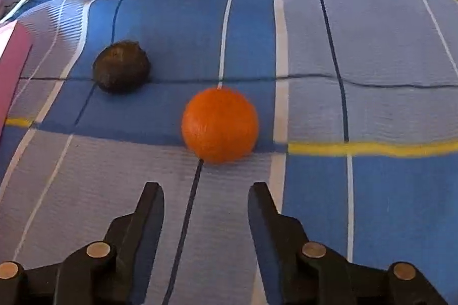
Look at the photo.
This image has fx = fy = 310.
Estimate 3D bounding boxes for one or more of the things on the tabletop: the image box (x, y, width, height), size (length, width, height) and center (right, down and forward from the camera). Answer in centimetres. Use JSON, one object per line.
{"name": "orange fruit", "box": [182, 87, 77, 76], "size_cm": [3.7, 3.0, 2.8], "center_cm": [-0.4, -1.0, 15.5]}

